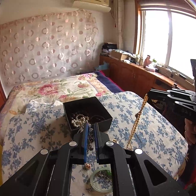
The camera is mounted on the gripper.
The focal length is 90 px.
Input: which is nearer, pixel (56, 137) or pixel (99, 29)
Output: pixel (56, 137)
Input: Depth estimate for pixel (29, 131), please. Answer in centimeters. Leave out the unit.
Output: 24.9
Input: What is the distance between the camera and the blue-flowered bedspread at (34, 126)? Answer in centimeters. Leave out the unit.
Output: 26.8
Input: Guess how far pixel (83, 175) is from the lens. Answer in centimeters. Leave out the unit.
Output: 16.6
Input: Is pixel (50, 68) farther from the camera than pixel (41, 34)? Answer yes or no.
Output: yes
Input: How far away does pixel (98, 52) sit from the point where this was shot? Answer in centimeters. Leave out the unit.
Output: 215.7
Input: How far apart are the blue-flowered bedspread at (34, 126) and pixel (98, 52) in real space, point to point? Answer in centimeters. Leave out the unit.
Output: 227.9
